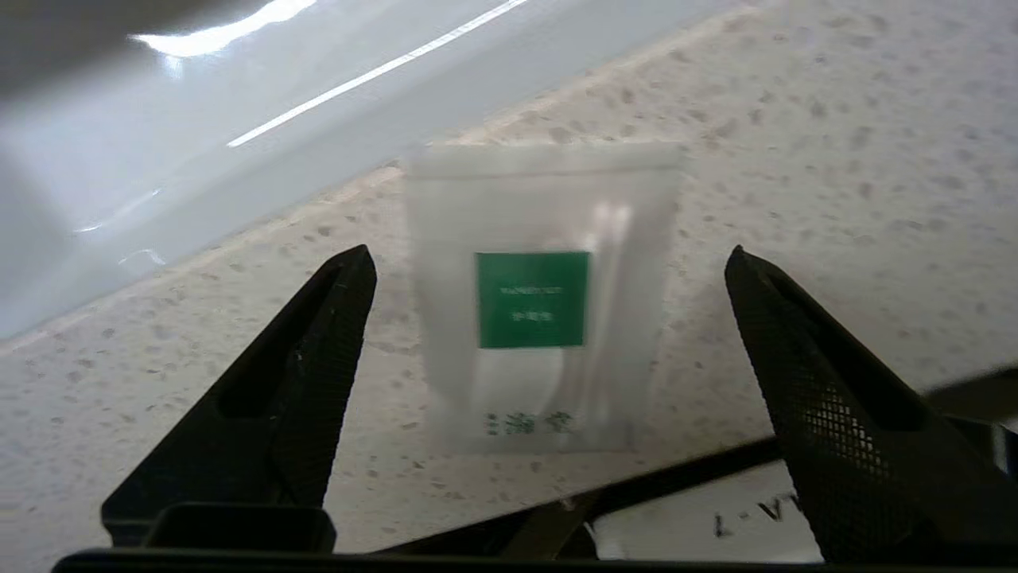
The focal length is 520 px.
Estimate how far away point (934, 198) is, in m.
0.131
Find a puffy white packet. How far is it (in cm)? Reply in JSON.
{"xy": [542, 220], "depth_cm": 13.2}
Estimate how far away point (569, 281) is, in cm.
13.9
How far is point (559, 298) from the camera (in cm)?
14.2
